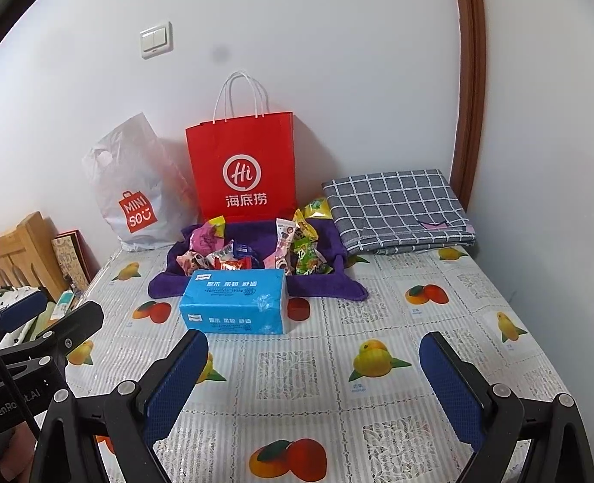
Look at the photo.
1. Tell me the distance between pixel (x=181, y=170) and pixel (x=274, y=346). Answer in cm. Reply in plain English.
The 3D distance between pixel (x=181, y=170) and pixel (x=274, y=346) comes to 52.7 cm.
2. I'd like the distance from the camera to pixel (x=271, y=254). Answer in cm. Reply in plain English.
The distance between the lens and pixel (x=271, y=254) is 50.8 cm.
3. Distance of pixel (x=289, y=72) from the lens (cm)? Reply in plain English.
Along the camera's viewing axis, pixel (x=289, y=72) is 53.4 cm out.
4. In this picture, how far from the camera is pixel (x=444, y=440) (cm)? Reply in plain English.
The image puts pixel (x=444, y=440) at a depth of 19.9 cm.
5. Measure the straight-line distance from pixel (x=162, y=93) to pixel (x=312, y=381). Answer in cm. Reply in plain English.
The distance from pixel (x=162, y=93) to pixel (x=312, y=381) is 69.8 cm.
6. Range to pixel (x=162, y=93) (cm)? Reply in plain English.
From the viewpoint of this photo, pixel (x=162, y=93) is 53.2 cm away.
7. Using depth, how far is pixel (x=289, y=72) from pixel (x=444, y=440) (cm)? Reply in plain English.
In the real scene, pixel (x=289, y=72) and pixel (x=444, y=440) are separated by 72.8 cm, point to point.
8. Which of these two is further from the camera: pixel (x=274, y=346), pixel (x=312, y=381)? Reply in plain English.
Comparing pixel (x=274, y=346) with pixel (x=312, y=381), the object at greater depth is pixel (x=274, y=346).
